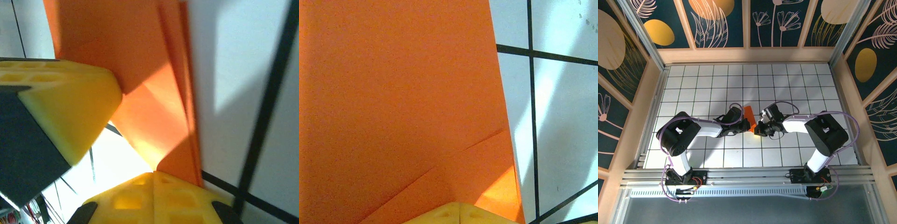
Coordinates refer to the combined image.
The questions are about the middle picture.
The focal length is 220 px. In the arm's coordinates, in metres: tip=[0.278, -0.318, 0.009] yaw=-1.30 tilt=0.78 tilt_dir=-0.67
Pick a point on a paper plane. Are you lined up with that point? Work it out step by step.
Paper plane: at (388, 100)
Going straight down, the gripper lands at: (456, 214)
Offset right in the image ≈ -0.030 m
Offset up in the image ≈ 0.046 m
Image right, in the arm's axes = (cos(yaw), sin(yaw)) = (cos(-1.30), sin(-1.30)) = (0.267, -0.964)
Image up, in the arm's axes = (-sin(yaw), cos(yaw)) = (0.964, 0.267)
Move = offset right * image right + offset up * image up = -0.030 * (0.267, -0.964) + 0.046 * (0.964, 0.267) = (0.036, 0.041) m
New position = tip + move = (0.278, -0.318) + (0.036, 0.041) = (0.314, -0.277) m
Distance to move = sqrt(0.036^2 + 0.041^2) = 0.055 m
Lined up (within 0.02 m)? 0.055 >= 0.02, so no
